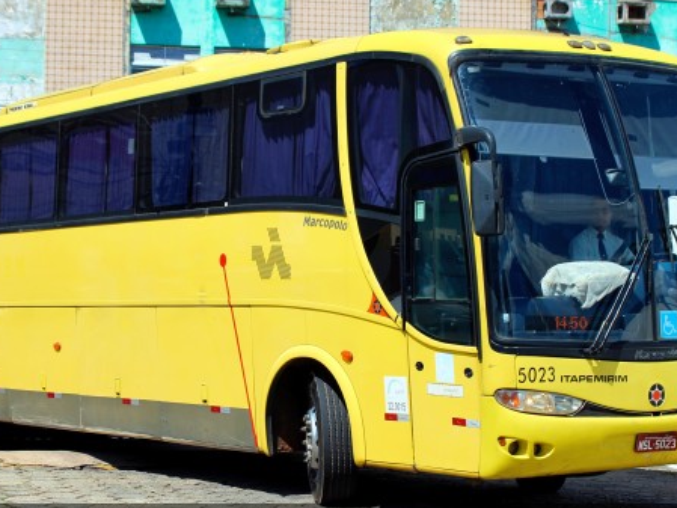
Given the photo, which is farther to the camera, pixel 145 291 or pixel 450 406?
pixel 145 291

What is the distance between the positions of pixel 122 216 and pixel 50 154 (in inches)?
65.0

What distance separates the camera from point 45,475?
43.1 ft

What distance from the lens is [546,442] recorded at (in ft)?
31.5

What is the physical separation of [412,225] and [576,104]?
4.50 feet

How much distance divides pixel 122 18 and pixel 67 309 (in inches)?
756

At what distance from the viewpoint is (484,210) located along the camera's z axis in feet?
31.1

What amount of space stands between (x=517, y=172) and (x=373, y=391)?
187 centimetres

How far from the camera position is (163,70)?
44.4 ft

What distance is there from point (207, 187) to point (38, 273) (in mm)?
3139

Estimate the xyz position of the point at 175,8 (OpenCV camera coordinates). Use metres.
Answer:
(-3.52, -5.31, 33.15)

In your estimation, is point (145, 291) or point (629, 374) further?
point (145, 291)

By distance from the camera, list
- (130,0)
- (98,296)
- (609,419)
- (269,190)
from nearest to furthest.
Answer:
(609,419) < (269,190) < (98,296) < (130,0)

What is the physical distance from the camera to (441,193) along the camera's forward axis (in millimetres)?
10193

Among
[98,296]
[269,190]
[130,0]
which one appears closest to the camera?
[269,190]

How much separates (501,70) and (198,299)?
363 centimetres

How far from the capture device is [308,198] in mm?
11369

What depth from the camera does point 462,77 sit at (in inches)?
401

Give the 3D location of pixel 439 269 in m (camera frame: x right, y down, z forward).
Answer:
(0.66, 0.10, 10.16)

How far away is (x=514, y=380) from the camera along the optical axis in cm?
962

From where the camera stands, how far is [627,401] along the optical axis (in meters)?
9.83

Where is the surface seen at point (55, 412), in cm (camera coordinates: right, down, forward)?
(-274, 153, 1482)

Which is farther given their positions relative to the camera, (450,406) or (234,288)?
(234,288)
